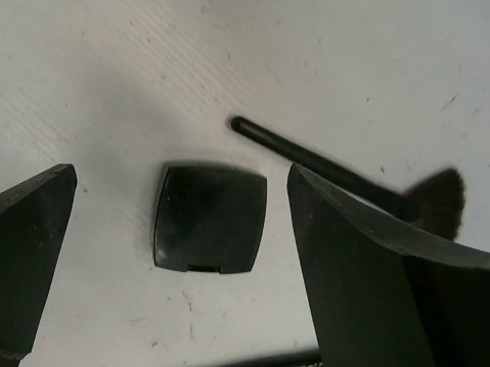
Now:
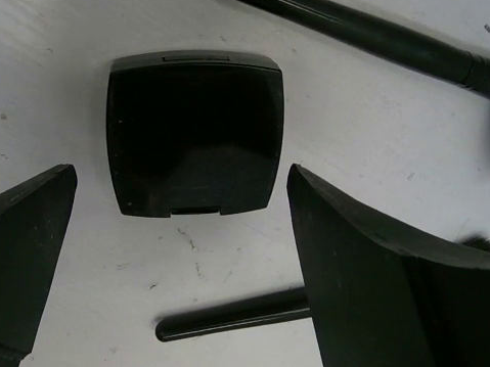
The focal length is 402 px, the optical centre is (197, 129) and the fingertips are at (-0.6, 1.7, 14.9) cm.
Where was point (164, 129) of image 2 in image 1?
[194, 205]
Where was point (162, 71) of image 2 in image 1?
[199, 169]
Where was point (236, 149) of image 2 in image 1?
[236, 224]
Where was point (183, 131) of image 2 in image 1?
[205, 208]
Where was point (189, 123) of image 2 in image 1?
[210, 203]
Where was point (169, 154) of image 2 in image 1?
[194, 223]
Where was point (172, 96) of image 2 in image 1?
[203, 186]
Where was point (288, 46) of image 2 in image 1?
[269, 166]
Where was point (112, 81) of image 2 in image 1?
[169, 172]
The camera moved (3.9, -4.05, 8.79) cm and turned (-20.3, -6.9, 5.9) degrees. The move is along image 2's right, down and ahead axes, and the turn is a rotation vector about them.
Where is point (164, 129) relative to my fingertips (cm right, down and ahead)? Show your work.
Match in image 1: (194, 205)
Lens distortion: small
Corrected for the turn = (194, 205) rotated by (20.3, 6.9, -5.9) degrees = (243, 59)
Disparity in x = 243 - 164 = 79 px
Pixels from centre = 243 - 197 = 46 px
Depth = (focal length * move right - pixels from centre * move ahead) / disparity = (402 * 3.9 - 46 * 8.79) / 79 = (1567.8 - 404.34) / 79 = 1163.46 / 79 = 14.7 cm
Right of the camera = (x - centre x) * depth / focal length = (164 - 197) * 14.7 / 402 = -1.2 cm
Down from the camera = (y - centre y) * depth / focal length = (129 - 129) * 14.7 / 402 = 0.0 cm
From the fingertips = (right, down, depth) - fingertips = (-1.2, 0.0, 14.7) - (-0.6, 1.7, 14.9) = (-0.6, -1.7, -0.2) cm
Between the fingers? maybe
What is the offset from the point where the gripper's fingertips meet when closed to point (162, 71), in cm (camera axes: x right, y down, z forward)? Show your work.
Match in image 1: (199, 169)
Lens distortion: small
Corrected for the turn = (199, 169) rotated by (20.3, 6.9, -5.9) degrees = (246, 21)
Disparity in x = 246 - 162 = 84 px
Pixels from centre = 246 - 197 = 49 px
Depth = (focal length * move right - pixels from centre * move ahead) / disparity = (402 * 3.9 - 49 * 8.79) / 84 = (1567.8 - 430.71) / 84 = 1137.09 / 84 = 13.5 cm
Right of the camera = (x - centre x) * depth / focal length = (162 - 197) * 13.5 / 402 = -1.2 cm
Down from the camera = (y - centre y) * depth / focal length = (71 - 129) * 13.5 / 402 = -1.9 cm
From the fingertips = (right, down, depth) - fingertips = (-1.2, -1.9, 13.5) - (-0.6, 1.7, 14.9) = (-0.6, -3.6, -1.4) cm
Between the fingers? no
